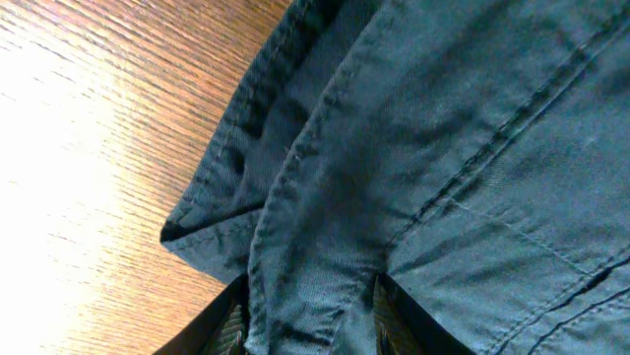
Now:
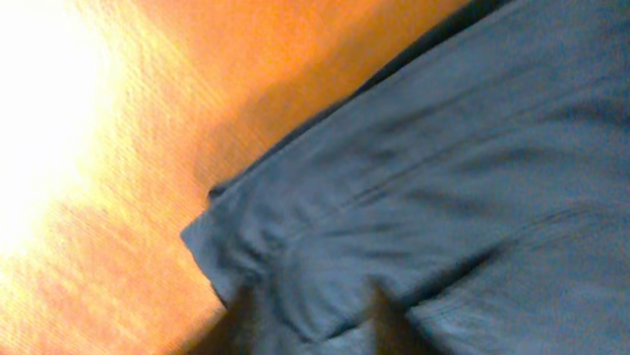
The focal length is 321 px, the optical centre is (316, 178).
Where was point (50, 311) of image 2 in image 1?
out of view
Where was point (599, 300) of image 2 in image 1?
out of view
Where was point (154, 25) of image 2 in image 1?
out of view
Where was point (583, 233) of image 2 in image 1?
out of view
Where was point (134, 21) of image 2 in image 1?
out of view
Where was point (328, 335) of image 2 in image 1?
out of view
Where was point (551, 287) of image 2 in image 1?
out of view
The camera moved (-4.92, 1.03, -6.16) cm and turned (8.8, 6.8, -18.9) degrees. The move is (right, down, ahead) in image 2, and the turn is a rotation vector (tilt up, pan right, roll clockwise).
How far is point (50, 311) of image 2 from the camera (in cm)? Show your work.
In image 1: out of view, so can't triangulate
Depth ≈ 17.1 cm
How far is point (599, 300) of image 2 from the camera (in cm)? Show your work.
In image 1: out of view, so can't triangulate
Depth ≈ 18.5 cm
